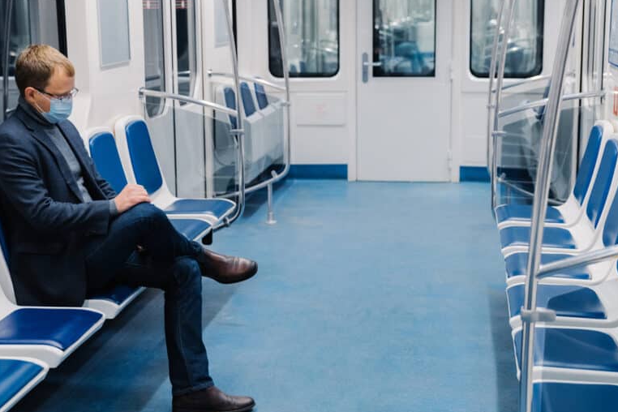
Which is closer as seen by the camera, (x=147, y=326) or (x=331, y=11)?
(x=147, y=326)

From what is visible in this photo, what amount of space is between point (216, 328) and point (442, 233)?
2390mm

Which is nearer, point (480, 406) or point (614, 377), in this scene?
point (614, 377)

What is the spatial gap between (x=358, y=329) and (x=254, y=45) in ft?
14.7

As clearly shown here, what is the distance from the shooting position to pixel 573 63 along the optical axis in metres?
6.95

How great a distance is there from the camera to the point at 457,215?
23.2 ft

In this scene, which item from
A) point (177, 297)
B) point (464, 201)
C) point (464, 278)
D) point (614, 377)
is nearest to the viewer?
point (614, 377)

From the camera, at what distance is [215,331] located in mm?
4540

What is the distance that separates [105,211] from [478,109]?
210 inches

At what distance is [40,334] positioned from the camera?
3271mm

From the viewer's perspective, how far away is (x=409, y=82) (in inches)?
329

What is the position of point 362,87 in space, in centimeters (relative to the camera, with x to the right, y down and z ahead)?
(49, -107, 842)

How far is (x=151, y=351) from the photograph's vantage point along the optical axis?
4.26 meters

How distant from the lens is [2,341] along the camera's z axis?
3.24 meters

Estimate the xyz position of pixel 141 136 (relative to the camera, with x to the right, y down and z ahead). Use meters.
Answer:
(-0.94, -0.39, 5.22)

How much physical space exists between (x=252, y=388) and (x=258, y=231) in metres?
2.75

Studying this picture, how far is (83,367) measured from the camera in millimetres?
4070

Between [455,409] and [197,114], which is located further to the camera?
[197,114]

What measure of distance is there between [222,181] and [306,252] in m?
0.76

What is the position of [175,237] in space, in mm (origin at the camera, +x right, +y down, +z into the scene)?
(-531, 124, 3712)

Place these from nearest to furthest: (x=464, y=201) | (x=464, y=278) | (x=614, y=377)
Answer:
(x=614, y=377) < (x=464, y=278) < (x=464, y=201)

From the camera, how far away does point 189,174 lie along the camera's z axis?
220 inches

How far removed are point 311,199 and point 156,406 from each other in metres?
4.13
